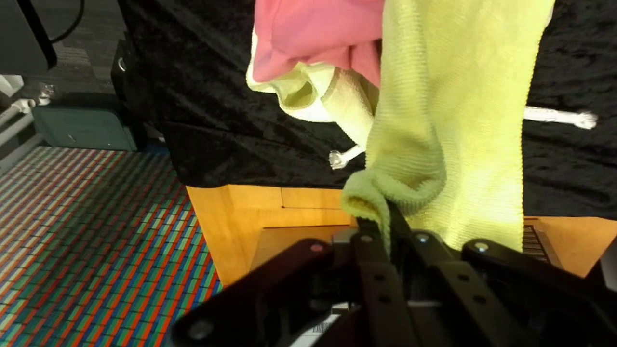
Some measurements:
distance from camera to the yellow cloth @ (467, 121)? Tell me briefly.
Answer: It's 0.168 m away.
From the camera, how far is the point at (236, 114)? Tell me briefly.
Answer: Maybe 0.428 m.
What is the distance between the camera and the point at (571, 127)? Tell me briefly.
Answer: Roughly 0.381 m from the viewpoint.
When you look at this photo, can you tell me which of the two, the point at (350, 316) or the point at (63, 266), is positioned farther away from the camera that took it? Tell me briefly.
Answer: The farther one is the point at (63, 266).
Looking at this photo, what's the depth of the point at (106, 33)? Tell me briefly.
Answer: I'd estimate 1.320 m.
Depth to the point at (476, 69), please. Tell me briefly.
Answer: Approximately 0.166 m.
